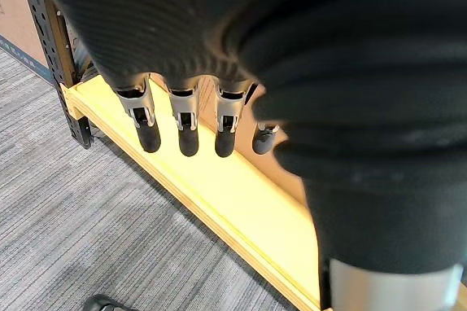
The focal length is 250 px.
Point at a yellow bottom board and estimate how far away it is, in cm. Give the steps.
Pixel: (254, 216)
Edges: (194, 214), (243, 157)
Size in pixels = √((243 − 194)² + (214 − 157)²) = 75 px
Real size ≈ 15.6 cm
Distance = focal length × real size ÷ size in pixels = 250 × 15.6 ÷ 75 = 52.0 cm
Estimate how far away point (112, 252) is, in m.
0.567
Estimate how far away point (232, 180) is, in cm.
49.1
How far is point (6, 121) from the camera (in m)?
0.602
